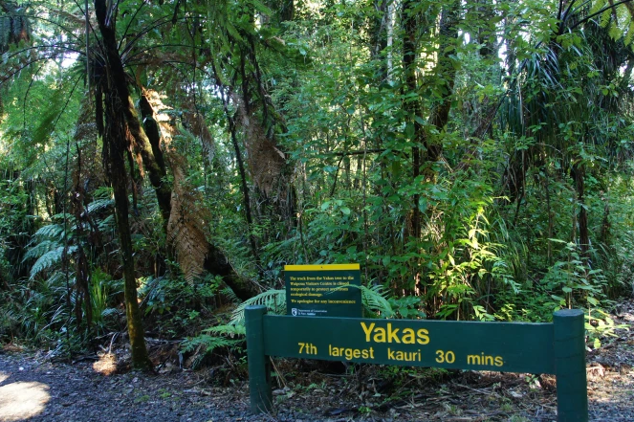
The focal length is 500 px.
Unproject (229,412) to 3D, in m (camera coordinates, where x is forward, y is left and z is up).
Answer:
(4.17, 0.74, -1.69)

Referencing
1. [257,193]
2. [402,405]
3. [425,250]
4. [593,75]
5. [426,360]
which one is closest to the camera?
[426,360]

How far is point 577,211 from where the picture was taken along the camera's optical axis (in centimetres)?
680

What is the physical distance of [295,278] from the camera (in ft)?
13.8

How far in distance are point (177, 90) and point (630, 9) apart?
628cm

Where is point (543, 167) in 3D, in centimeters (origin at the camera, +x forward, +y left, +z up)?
(676, -307, 58)

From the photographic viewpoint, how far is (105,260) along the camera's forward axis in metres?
7.92

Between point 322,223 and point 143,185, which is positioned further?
point 143,185

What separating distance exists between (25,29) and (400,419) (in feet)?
25.7

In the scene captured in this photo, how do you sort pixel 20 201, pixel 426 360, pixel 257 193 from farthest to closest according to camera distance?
1. pixel 20 201
2. pixel 257 193
3. pixel 426 360

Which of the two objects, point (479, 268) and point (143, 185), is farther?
point (143, 185)

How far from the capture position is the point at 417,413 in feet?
13.0

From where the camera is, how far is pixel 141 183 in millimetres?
7085

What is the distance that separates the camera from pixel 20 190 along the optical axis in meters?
9.60

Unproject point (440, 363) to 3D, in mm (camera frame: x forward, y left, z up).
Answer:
(3499, -871, -1073)

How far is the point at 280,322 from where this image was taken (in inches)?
158

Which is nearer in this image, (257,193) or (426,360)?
(426,360)

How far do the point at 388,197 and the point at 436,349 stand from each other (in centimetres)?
158

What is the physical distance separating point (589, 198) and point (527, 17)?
317 centimetres

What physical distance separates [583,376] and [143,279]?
5782 millimetres

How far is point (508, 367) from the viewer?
10.9 ft

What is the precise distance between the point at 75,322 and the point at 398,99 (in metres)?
5.30

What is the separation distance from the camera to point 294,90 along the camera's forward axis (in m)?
6.80
